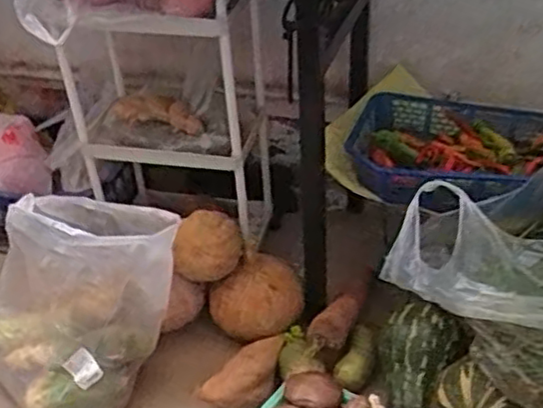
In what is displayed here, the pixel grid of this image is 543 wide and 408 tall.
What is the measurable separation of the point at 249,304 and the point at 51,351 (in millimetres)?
302

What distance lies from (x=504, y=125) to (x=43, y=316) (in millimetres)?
758

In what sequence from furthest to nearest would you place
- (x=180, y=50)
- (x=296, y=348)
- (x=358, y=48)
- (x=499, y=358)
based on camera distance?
(x=180, y=50) → (x=358, y=48) → (x=296, y=348) → (x=499, y=358)

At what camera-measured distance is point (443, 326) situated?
3.138 ft

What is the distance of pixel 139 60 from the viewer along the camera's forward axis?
53.99 inches

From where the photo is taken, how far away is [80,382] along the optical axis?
967 mm

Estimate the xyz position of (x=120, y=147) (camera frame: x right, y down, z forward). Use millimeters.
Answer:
(-251, -94, 1109)

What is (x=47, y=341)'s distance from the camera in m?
0.995

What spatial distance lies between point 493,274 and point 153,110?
2.044 feet

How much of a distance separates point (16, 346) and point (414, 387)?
0.592 meters

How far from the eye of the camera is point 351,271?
1218 mm

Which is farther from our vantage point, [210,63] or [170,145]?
[210,63]

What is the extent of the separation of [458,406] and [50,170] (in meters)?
0.850

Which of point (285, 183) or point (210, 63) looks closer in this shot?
point (210, 63)

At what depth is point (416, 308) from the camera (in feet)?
3.231

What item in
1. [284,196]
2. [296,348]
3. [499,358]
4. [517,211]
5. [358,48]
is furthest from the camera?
[284,196]

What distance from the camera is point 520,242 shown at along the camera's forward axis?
2.457ft

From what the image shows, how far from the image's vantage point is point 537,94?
109.7cm

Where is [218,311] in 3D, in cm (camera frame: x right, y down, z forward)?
(-8.6, 17.3, 107.9)

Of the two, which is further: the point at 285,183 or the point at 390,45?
the point at 285,183

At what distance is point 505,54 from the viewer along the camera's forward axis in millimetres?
1108

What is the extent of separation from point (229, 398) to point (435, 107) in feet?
1.773

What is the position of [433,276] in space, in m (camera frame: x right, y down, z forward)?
(0.183, 0.082, 0.756)
